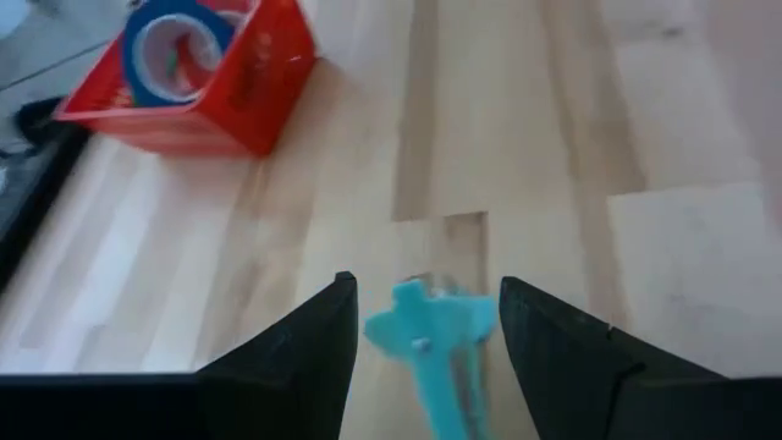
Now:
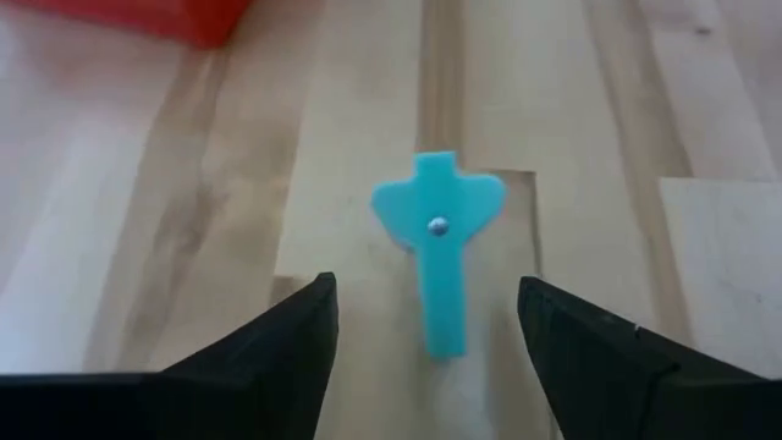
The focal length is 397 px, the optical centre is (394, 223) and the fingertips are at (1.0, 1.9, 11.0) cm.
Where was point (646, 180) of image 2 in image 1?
[596, 200]
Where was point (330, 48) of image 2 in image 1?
[337, 139]
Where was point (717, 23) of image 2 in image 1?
[690, 22]
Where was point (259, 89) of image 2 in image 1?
[290, 181]
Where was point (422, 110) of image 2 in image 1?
[398, 177]
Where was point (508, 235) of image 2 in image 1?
[460, 269]
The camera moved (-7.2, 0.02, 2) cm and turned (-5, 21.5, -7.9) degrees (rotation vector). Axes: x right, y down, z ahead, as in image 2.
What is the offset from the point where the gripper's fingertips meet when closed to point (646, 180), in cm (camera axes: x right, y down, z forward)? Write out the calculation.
Match in image 1: (596, 200)
Lens distortion: small
Corrected for the turn = (596, 200) rotated by (5, -21.5, 7.9) degrees = (436, 185)
Shift in x = 436 − 646 = -210 px
Pixels from centre = 436 − 394 = 42 px
Depth = (focal length × move right − pixels from centre × move ahead) ÷ shift = (397 × (-7.2) − 42 × 2) ÷ (-210) = (-2858.4 − 84) ÷ (-210) = -2942.4 ÷ (-210) = 14.0 cm
Right of the camera = (x − centre x) × depth ÷ focal length = (646 − 394) × 14.0 ÷ 397 = 8.9 cm
Down from the camera = (y − centre y) × depth ÷ focal length = (180 − 223) × 14.0 ÷ 397 = -1.5 cm
From the fingertips = (right, down, depth) − fingertips = (8.9, -1.5, 14.0) − (1.0, 1.9, 11.0) = (7.9, -3.4, 3.0) cm
If I closed now, would that point be between the fingertips? no
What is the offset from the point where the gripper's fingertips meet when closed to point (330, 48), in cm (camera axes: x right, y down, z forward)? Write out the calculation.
Match in image 1: (337, 139)
Lens distortion: small
Corrected for the turn = (337, 139) rotated by (5, -21.5, 7.9) degrees = (182, 68)
Shift in x = 182 − 330 = -148 px
Pixels from centre = 182 − 394 = -212 px
Depth = (focal length × move right − pixels from centre × move ahead) ÷ shift = (397 × (-7.2) − (-212) × 2) ÷ (-148) = (-2858.4 − (-424)) ÷ (-148) = -2434.4 ÷ (-148) = 16.4 cm
Right of the camera = (x − centre x) × depth ÷ focal length = (330 − 394) × 16.4 ÷ 397 = -2.6 cm
Down from the camera = (y − centre y) × depth ÷ focal length = (48 − 223) × 16.4 ÷ 397 = -7.2 cm
From the fingertips = (right, down, depth) − fingertips = (-2.6, -7.2, 16.4) − (1.0, 1.9, 11.0) = (-3.6, -9.1, 5.4) cm
If I closed now, would that point be between the fingertips? no
